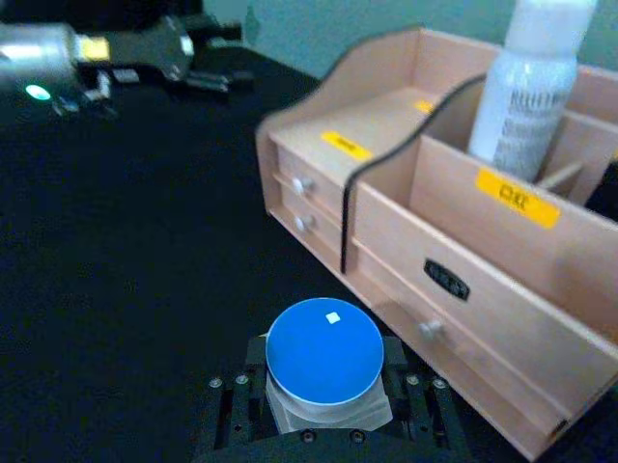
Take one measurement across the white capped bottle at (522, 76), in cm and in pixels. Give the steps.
Real size ≈ 4.3 cm
Opposite edges: (491, 65), (569, 93)
Size in the image = √((569 − 491)² + (93 − 65)²) = 83 px
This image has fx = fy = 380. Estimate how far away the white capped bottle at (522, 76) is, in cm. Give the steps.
Depth = focal length × real size ÷ size in the image = 380 × 4.3 ÷ 83 = 19.7 cm
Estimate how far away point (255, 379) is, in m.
0.14
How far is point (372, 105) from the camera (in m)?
0.35
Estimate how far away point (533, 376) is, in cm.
18.3
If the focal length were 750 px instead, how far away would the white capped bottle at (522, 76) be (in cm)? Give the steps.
Depth = focal length × real size ÷ size in the image = 750 × 4.3 ÷ 83 = 38.9 cm
